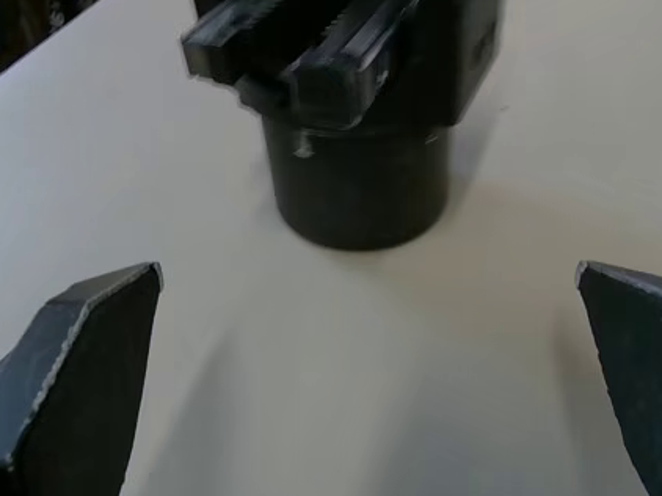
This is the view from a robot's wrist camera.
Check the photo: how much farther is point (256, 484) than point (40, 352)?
0.047 m

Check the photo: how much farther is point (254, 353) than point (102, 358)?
0.061 m

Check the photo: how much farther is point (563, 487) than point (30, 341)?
0.035 m

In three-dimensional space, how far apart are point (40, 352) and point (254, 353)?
0.072 m

